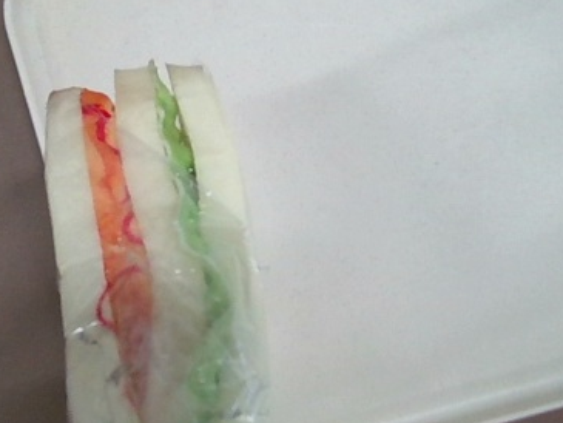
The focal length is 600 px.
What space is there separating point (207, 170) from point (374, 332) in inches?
6.45

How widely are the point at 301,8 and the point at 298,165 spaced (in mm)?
72

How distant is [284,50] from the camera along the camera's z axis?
0.912 feet

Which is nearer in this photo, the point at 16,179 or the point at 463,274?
the point at 16,179

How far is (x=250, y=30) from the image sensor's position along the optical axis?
10.83 inches

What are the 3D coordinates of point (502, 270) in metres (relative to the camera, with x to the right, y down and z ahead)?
(0.107, 0.029, 0.301)

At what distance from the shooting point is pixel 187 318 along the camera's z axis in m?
0.138

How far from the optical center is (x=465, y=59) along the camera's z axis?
0.290 metres

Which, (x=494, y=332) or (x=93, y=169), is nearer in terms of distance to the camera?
(x=93, y=169)

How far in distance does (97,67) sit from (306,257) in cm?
13.0

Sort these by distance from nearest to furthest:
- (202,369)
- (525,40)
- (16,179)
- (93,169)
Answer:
(202,369) → (93,169) → (16,179) → (525,40)

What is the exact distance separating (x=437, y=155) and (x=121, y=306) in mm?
196

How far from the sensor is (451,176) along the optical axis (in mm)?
294

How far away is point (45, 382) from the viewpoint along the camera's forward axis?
277 mm

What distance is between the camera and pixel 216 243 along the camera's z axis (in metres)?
0.149

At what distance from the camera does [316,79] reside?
0.922ft

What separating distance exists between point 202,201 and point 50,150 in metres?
0.047

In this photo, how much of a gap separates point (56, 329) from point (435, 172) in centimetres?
19.6

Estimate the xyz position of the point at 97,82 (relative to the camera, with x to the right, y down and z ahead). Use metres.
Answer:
(-0.083, -0.058, 0.267)

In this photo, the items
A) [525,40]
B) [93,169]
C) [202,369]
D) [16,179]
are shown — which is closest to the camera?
[202,369]

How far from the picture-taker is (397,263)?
0.962ft

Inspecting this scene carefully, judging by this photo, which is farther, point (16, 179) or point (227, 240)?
point (16, 179)

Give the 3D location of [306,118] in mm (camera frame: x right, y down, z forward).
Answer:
(11, -43, 282)
